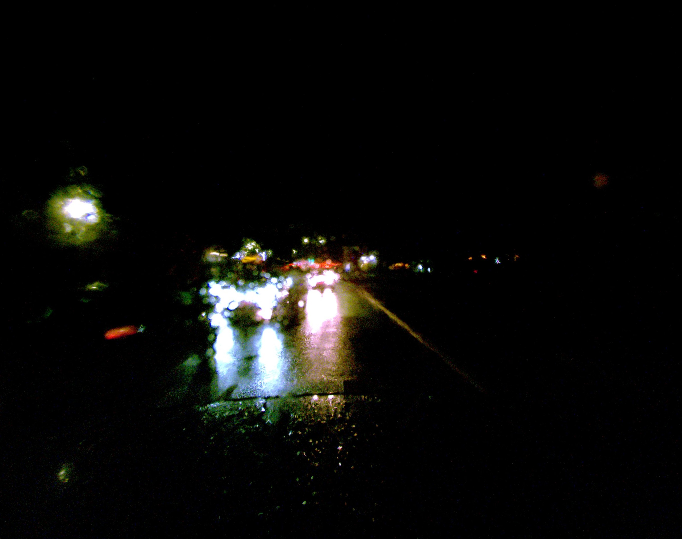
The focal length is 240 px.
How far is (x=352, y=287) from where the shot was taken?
2003 centimetres

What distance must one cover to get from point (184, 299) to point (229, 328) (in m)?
4.19

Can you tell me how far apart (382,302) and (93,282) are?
13827mm

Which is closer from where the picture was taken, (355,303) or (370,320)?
(370,320)

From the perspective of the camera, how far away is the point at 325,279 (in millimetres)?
20594

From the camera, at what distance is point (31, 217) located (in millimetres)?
9252

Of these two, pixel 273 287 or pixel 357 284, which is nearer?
pixel 273 287

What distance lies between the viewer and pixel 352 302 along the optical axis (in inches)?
467

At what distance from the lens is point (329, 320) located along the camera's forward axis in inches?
314

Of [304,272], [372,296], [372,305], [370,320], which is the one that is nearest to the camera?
[370,320]

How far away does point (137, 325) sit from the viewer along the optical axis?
8.97 feet

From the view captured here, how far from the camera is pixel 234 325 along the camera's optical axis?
7.85m

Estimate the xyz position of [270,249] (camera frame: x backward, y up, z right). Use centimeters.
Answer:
(-7386, 705, -2218)

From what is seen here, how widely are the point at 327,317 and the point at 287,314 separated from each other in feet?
5.57

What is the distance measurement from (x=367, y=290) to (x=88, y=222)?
15.0 metres

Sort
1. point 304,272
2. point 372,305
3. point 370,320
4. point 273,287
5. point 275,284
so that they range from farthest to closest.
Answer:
point 304,272 > point 372,305 > point 275,284 > point 273,287 > point 370,320

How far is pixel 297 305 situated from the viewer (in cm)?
1142

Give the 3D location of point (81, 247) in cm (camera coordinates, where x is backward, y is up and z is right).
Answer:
(-1109, 114, -1206)

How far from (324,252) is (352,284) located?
5021 cm

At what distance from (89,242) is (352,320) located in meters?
13.2

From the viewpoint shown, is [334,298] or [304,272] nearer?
[334,298]

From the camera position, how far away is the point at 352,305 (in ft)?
36.3

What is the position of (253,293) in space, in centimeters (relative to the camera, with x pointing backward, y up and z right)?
(-837, -72, -312)
